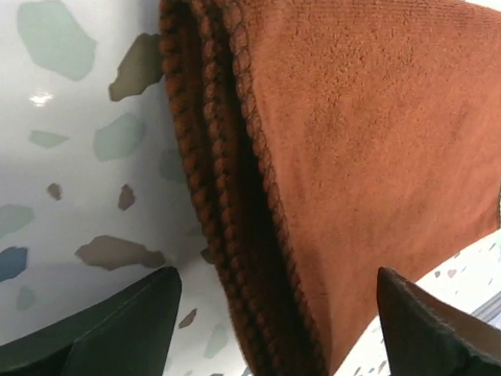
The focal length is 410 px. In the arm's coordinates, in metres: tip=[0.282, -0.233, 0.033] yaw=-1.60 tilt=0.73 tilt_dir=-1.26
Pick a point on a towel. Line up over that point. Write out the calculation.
Towel: pixel (355, 109)
Where the gripper would land: (235, 238)
Offset right in the image ≈ 0.049 m
Offset up in the image ≈ 0.046 m
Image right, in the arm's axes = (cos(yaw), sin(yaw)) = (cos(-1.60), sin(-1.60)) = (-0.029, -1.000)
Image up, in the arm's axes = (-sin(yaw), cos(yaw)) = (1.000, -0.029)
Move = offset right · image right + offset up · image up = 0.049 · (-0.029, -1.000) + 0.046 · (1.000, -0.029) = (0.045, -0.050) m
Goal = tip + move = (0.282, -0.233) + (0.045, -0.050) = (0.327, -0.283) m
Distance to move = √(0.045² + (-0.050)²) = 0.067 m
Lined up to begin with (within 0.02 m)? 0.067 ≥ 0.02, so no
